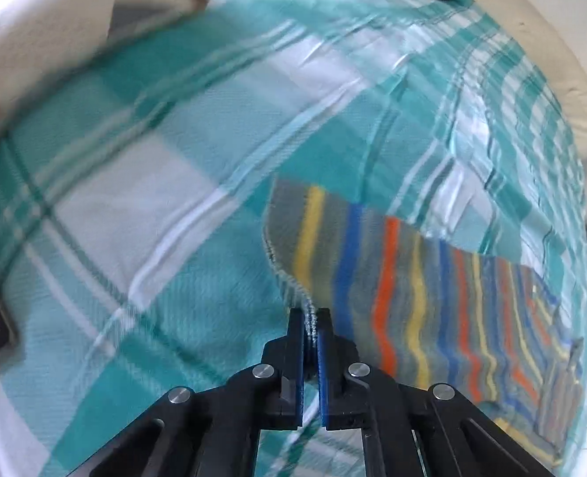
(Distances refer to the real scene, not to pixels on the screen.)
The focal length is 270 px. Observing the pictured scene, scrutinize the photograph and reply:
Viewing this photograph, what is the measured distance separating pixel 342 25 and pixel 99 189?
32.3 cm

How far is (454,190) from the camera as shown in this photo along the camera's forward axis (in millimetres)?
199

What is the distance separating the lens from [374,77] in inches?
8.97

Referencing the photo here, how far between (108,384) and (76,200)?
0.288 ft

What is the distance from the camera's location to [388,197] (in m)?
0.170

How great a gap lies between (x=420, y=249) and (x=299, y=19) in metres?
0.261

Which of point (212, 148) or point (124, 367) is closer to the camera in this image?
point (124, 367)

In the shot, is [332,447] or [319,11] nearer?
[332,447]

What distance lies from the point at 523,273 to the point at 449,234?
0.156 m

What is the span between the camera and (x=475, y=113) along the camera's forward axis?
333mm

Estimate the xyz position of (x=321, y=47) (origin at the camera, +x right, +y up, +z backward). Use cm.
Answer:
(2.2, 16.9, -19.8)

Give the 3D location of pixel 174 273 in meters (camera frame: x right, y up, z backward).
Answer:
(-0.053, -0.015, -0.112)

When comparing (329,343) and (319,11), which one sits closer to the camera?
(329,343)

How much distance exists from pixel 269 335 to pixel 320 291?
34 mm

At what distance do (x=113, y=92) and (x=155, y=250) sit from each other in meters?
0.115

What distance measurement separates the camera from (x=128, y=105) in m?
0.130

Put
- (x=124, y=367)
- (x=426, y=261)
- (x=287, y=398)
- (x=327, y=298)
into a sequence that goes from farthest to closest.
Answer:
(x=426, y=261), (x=327, y=298), (x=124, y=367), (x=287, y=398)

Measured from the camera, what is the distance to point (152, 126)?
13.2cm

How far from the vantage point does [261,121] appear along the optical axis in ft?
0.507

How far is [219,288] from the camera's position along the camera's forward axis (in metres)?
0.117

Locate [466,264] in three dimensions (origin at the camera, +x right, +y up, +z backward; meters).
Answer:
(0.135, -0.019, -0.182)

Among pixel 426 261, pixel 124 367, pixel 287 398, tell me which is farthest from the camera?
pixel 426 261

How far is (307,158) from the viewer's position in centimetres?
15.7
